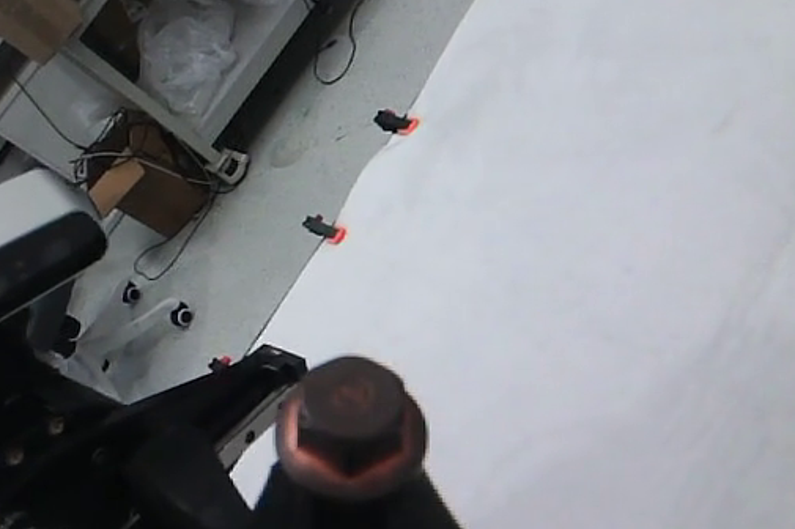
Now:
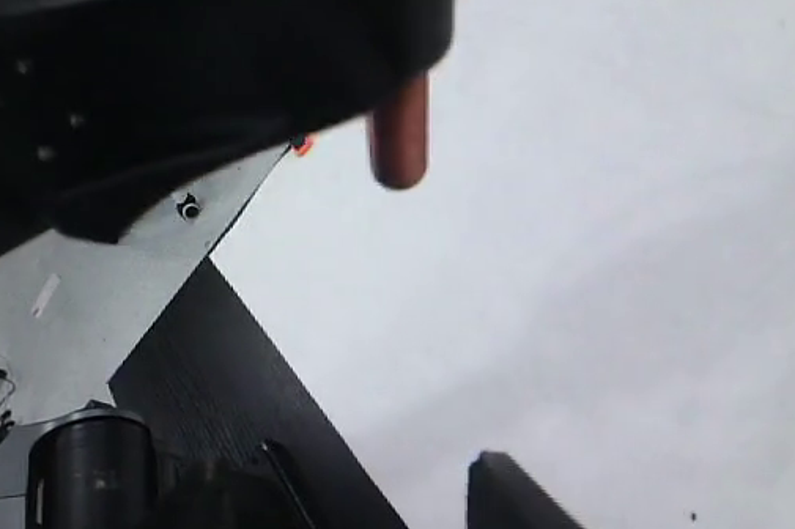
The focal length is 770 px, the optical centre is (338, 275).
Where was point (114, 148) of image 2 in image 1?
moved
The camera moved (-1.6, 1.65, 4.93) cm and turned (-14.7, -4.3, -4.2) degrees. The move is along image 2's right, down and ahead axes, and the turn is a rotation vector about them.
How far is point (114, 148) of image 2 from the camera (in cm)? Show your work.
Match in image 1: it moved, so can't triangulate
Depth: about 10.9 cm
